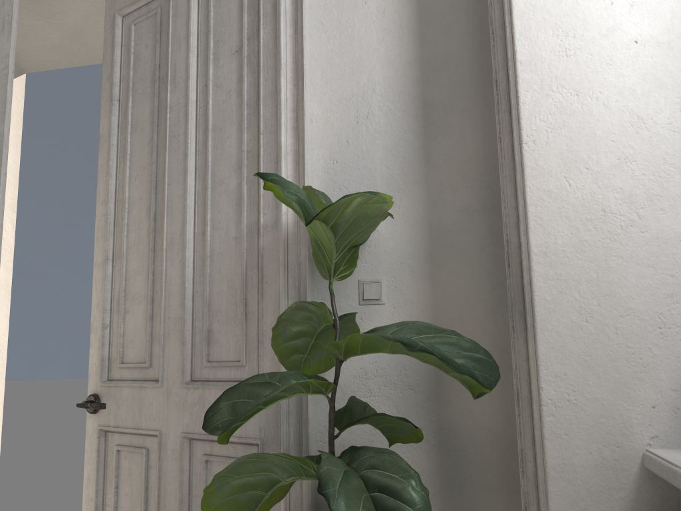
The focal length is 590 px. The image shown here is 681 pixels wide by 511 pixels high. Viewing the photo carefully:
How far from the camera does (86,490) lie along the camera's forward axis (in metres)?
2.33

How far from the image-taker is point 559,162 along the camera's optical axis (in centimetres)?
139

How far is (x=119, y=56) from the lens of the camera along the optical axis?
102 inches

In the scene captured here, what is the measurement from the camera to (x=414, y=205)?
1820mm

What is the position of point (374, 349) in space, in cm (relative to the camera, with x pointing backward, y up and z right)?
(-137, -21, 8)

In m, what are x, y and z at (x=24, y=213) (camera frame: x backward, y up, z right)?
(-39.69, 3.14, -21.24)

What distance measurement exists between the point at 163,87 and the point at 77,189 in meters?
42.0

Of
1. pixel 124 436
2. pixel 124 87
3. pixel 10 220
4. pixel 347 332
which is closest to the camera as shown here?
pixel 347 332

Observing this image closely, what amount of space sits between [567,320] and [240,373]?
108 centimetres

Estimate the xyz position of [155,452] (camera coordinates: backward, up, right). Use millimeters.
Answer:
(-2152, -699, -674)

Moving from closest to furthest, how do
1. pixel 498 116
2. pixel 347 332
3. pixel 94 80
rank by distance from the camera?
pixel 498 116, pixel 347 332, pixel 94 80

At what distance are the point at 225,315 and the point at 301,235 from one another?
0.42m

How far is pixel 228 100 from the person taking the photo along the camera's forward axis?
216 centimetres

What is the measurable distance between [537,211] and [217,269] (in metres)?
1.15

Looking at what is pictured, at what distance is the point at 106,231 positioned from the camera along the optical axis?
2.45 m

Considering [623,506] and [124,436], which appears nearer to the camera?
[623,506]

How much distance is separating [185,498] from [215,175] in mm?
1134

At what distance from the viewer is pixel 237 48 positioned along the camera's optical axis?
216cm

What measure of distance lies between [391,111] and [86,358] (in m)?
44.1

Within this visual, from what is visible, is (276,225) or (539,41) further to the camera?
(276,225)

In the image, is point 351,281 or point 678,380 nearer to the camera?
point 678,380

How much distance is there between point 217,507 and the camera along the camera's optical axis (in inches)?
62.2

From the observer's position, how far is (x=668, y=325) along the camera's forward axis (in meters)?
1.29
